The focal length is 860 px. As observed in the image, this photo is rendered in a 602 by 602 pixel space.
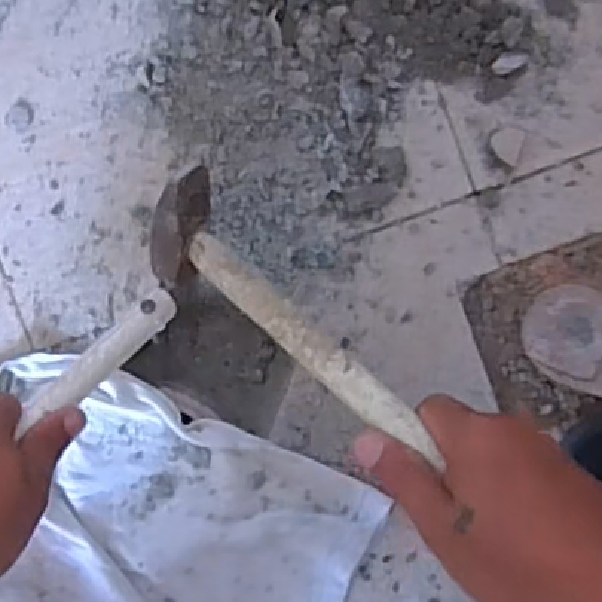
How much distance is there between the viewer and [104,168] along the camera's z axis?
1.784 feet

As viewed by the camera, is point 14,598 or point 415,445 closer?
point 415,445

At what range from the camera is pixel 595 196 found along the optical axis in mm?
532

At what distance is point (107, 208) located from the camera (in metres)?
0.55

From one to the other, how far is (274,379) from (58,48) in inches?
10.26

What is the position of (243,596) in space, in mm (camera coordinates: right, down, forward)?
(-38, 189, 566)

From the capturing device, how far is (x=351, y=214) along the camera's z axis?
535mm

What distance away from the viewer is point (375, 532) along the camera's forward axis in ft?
1.83

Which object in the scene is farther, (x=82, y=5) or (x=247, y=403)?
(x=247, y=403)

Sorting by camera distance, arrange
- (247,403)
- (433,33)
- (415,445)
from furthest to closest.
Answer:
(247,403), (433,33), (415,445)

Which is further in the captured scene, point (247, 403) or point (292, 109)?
point (247, 403)

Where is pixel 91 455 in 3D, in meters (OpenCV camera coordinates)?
(-0.136, 0.099, 0.558)

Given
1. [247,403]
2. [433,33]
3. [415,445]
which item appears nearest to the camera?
[415,445]

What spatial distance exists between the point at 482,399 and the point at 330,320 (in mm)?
105

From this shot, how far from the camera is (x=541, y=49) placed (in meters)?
0.52

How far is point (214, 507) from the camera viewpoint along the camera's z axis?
1.822 feet

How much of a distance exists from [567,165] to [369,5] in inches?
6.11

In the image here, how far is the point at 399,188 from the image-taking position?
0.53m

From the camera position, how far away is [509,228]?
53.5 cm

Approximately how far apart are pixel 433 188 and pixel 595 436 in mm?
174

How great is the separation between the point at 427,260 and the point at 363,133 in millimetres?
89

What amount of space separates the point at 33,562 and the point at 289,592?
17.2 cm

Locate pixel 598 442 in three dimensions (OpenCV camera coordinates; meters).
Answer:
(0.172, 0.081, 0.514)
